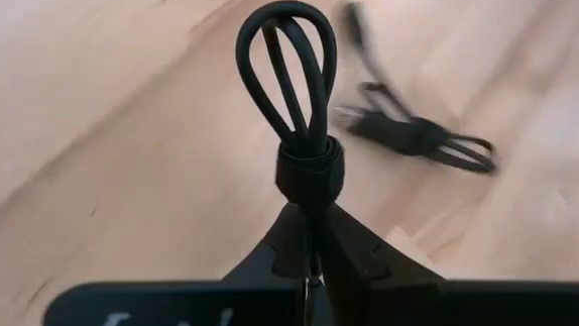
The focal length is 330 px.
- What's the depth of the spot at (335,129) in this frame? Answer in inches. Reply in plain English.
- Roughly 6.8 in.
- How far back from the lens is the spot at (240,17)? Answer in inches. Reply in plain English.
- About 6.1 in.
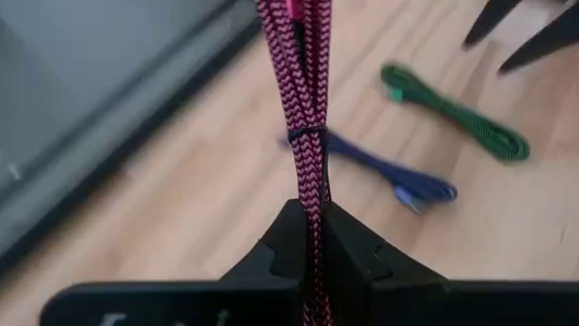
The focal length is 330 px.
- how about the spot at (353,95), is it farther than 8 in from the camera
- yes
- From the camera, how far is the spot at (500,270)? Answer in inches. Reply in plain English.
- Maybe 10.4 in.
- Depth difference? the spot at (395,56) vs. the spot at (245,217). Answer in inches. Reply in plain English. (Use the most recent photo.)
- Something like 3.5 in.
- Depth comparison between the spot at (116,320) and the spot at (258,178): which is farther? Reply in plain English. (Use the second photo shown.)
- That would be the spot at (258,178).
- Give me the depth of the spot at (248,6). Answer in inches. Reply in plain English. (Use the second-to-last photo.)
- About 6.2 in.
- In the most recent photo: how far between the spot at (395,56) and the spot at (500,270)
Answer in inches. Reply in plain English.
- Approximately 9.8 in.
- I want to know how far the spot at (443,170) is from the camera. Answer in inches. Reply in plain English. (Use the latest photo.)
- I'd estimate 12.3 in.
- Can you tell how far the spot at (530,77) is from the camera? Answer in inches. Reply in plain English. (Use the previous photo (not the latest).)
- I'd say 9.5 in.
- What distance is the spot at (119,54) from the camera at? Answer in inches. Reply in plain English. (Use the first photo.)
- Roughly 5.2 in.
